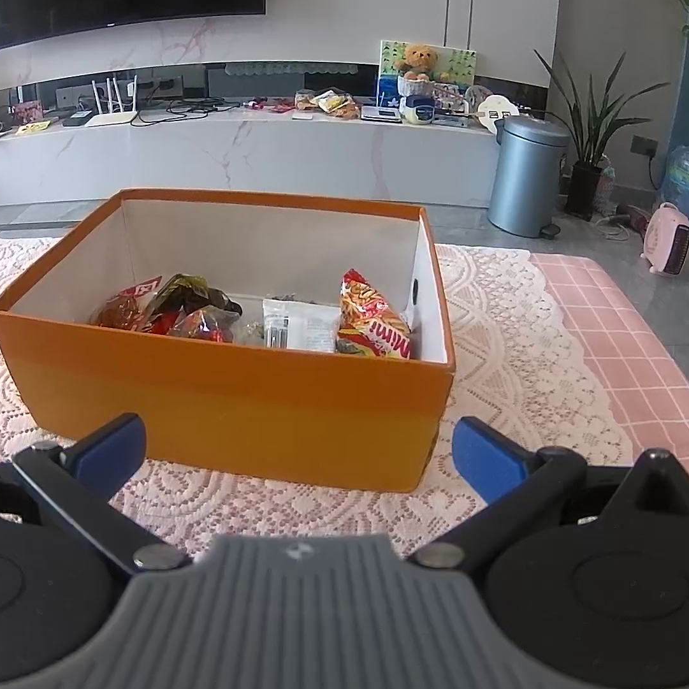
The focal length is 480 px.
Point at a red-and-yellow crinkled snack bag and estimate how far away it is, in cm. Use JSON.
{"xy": [372, 326], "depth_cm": 35.6}
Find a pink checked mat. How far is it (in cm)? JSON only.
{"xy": [621, 348], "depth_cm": 44.0}
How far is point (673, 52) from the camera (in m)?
1.455
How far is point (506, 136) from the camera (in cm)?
145.3
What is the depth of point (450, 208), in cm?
171.5
